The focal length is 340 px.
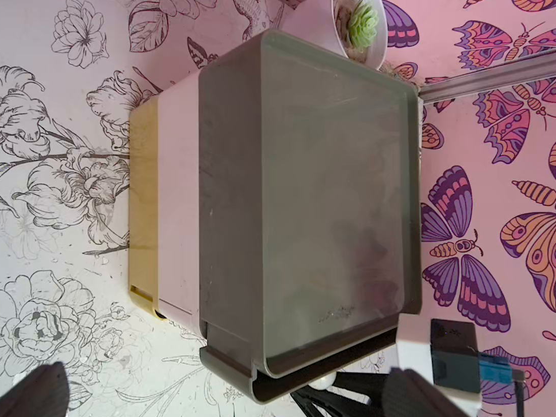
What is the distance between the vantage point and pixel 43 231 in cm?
29.4

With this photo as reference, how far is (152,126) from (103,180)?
0.264 ft

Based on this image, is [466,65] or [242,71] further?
[466,65]

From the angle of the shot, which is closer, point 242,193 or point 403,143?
point 242,193

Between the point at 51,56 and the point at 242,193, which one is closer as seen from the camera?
the point at 242,193

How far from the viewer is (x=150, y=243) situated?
0.314m

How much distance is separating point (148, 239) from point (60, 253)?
0.282 feet

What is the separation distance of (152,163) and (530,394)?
2.536 ft

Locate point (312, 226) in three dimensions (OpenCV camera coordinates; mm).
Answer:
(21, 11, 239)

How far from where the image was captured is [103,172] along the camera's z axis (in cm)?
33.2

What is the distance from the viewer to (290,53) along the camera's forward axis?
0.218 m

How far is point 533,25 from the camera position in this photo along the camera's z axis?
0.640 meters

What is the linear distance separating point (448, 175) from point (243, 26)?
590 millimetres

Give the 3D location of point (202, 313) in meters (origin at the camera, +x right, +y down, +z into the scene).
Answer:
(-0.058, 0.072, 0.250)

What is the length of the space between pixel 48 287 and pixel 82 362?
0.261 ft

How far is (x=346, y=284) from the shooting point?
0.876 feet

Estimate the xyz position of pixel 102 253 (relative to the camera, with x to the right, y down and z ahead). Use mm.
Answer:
(-182, 44, 333)

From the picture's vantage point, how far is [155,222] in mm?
305

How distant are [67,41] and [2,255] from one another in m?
0.200

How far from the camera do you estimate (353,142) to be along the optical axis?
27.2 centimetres

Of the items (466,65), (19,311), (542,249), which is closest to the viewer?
(19,311)

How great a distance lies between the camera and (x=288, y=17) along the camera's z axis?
1.702 feet

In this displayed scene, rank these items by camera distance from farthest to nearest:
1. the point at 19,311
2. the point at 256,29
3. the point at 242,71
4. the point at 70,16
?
the point at 256,29, the point at 70,16, the point at 19,311, the point at 242,71
